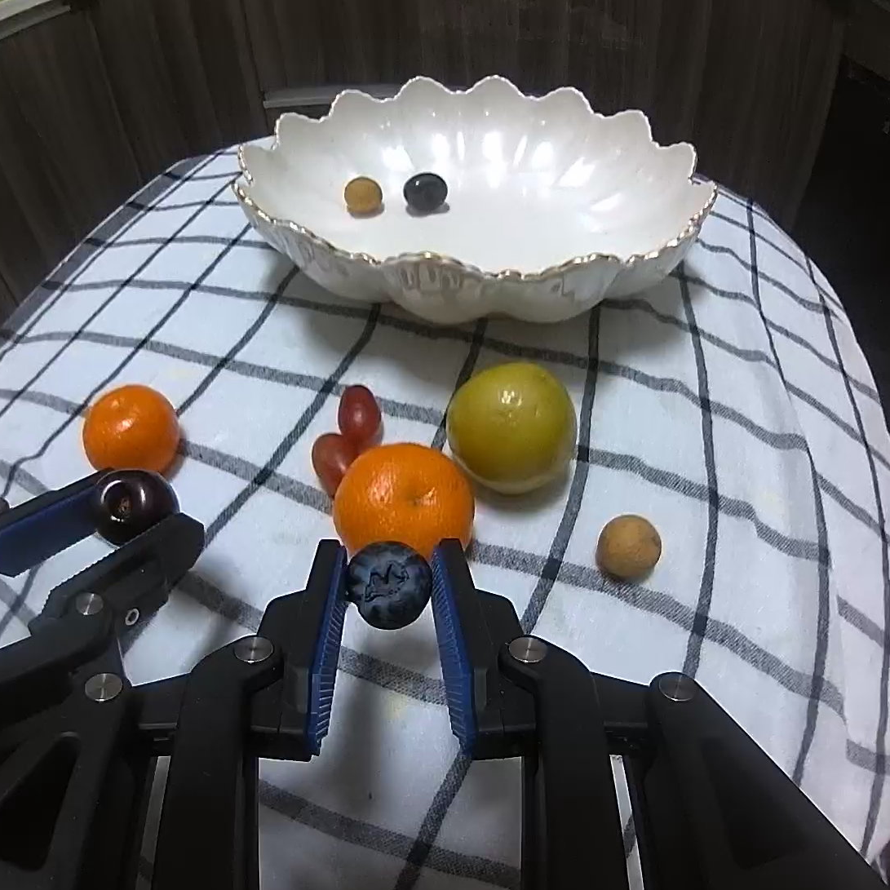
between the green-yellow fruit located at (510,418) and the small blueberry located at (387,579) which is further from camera Of the green-yellow fruit located at (510,418) and the small blueberry located at (387,579), the one with the larger depth is the green-yellow fruit.
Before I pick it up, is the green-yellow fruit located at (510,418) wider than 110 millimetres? no
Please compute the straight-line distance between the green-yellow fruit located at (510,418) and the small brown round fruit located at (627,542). Measured in 3D, the distance from the green-yellow fruit located at (510,418) to the small brown round fruit located at (627,542) is 58 millimetres.
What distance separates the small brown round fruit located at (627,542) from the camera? The range from the camera to the small brown round fruit located at (627,542) is 150 millimetres.
